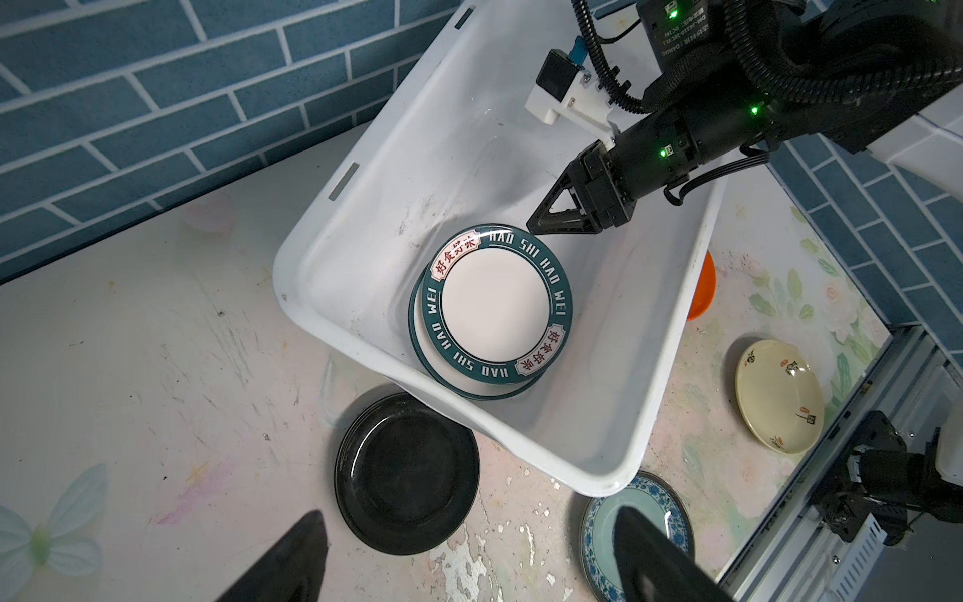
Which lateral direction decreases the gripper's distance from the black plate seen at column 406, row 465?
left

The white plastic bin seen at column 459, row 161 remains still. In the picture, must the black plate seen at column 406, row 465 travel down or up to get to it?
up

